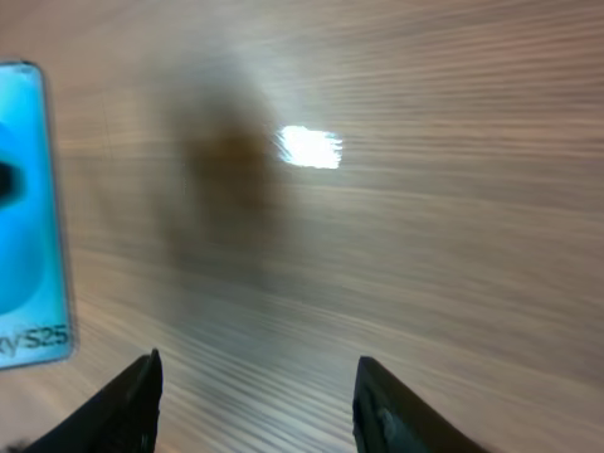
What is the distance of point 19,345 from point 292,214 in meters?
0.14

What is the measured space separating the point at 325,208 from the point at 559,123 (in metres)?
0.10

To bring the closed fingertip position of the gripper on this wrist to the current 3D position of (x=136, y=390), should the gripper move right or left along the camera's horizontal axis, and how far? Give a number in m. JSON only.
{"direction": "left", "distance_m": 0.020}

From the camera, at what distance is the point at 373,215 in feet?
0.66

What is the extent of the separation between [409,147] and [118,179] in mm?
226

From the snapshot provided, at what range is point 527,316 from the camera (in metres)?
0.17

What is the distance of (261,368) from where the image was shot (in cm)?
24.5

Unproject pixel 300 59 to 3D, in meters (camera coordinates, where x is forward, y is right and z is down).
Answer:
(0.215, -0.001, -0.088)

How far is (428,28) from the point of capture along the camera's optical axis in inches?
7.11

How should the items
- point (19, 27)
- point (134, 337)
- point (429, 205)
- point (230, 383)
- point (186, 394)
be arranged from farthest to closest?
point (19, 27) → point (134, 337) → point (186, 394) → point (230, 383) → point (429, 205)

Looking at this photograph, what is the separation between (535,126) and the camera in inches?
6.46

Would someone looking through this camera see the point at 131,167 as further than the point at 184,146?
Yes

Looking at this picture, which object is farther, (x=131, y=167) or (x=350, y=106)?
(x=131, y=167)

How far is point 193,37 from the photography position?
10.00 inches

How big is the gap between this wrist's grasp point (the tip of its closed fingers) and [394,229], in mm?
119

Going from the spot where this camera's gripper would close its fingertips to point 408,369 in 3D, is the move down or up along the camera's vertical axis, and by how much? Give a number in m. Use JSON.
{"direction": "down", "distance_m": 0.033}

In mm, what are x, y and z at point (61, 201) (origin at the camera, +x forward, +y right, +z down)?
(361, -227, -23)

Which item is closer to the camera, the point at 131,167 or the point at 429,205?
the point at 429,205

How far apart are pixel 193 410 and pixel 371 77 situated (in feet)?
0.80

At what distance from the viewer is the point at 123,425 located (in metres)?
0.07

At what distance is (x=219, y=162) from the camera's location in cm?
25.1

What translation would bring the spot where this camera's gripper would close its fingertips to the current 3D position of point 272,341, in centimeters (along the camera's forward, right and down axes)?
(14.5, -0.7, 3.3)

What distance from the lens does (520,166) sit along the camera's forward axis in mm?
167

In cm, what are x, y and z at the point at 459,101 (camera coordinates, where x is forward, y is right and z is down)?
(17.7, 6.5, -5.2)

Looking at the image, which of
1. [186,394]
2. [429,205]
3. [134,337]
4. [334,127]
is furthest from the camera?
[134,337]

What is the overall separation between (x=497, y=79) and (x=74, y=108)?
1.063 feet

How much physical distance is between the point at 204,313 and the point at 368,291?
11.9 centimetres
